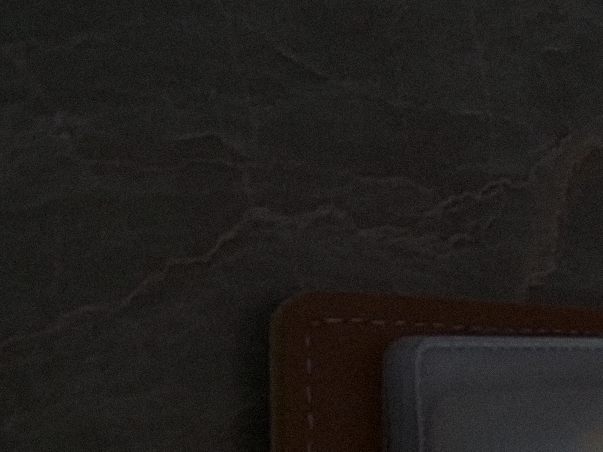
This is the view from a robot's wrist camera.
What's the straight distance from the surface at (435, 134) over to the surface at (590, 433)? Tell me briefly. Around 1.7 inches, point to point.
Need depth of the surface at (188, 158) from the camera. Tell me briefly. About 3.9 inches.
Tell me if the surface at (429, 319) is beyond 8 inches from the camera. No.
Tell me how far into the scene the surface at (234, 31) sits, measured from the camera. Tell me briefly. Depth: 4.1 inches.
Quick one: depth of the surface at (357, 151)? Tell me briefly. It's about 4.3 inches away.
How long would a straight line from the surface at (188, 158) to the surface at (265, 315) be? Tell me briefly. Roughly 0.8 inches.
